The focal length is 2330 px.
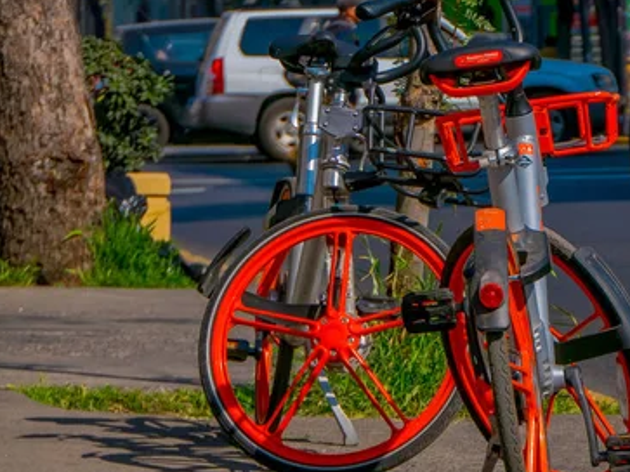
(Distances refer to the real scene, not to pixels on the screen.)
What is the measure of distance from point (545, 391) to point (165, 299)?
5.96m

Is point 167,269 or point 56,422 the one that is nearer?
point 56,422

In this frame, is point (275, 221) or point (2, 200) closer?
point (275, 221)

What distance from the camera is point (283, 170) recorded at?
25459mm

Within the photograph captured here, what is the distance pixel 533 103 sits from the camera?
5.52 m

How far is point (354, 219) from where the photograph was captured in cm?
595

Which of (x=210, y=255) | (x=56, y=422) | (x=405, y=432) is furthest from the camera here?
(x=210, y=255)

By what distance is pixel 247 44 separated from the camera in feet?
90.2

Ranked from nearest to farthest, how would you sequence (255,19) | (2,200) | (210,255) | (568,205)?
1. (2,200)
2. (210,255)
3. (568,205)
4. (255,19)

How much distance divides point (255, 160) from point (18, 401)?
20675 mm

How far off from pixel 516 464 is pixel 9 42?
7071 mm

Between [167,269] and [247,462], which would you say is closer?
[247,462]

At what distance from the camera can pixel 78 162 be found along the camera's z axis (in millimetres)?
11607

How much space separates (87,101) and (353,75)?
5674 mm

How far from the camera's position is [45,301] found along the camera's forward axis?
10.9 meters

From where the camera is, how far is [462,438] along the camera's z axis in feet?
22.7

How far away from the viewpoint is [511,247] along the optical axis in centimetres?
525

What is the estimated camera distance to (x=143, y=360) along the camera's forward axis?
8.79 metres

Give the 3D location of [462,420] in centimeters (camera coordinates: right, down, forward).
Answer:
(46, 58, 728)

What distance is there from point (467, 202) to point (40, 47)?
5968 millimetres

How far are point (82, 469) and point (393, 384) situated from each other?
1.16 meters

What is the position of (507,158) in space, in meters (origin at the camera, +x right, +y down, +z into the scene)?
(0.44, -0.18, 5.31)

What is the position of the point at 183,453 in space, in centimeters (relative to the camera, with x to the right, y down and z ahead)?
(-37, 61, 657)
